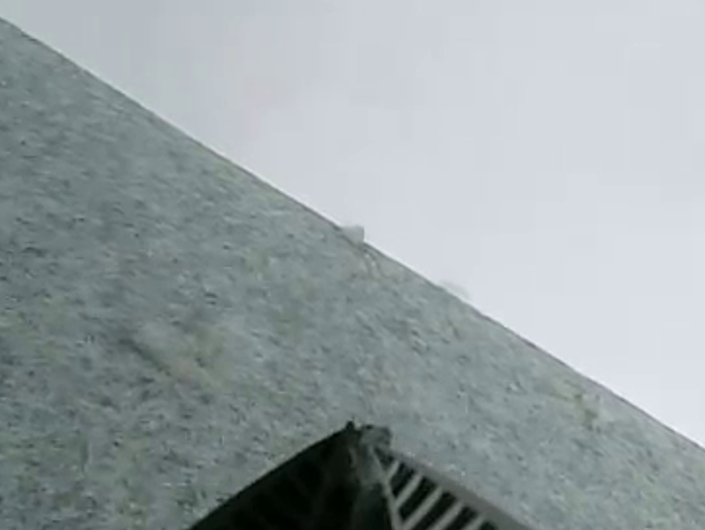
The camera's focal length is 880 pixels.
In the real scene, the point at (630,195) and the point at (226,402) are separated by 23.4 centimetres, point to point.
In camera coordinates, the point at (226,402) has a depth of 31.3 centimetres.
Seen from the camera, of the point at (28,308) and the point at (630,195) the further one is the point at (630,195).
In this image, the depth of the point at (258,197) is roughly 44.3 centimetres.
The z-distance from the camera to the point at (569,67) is 41.5 centimetres.
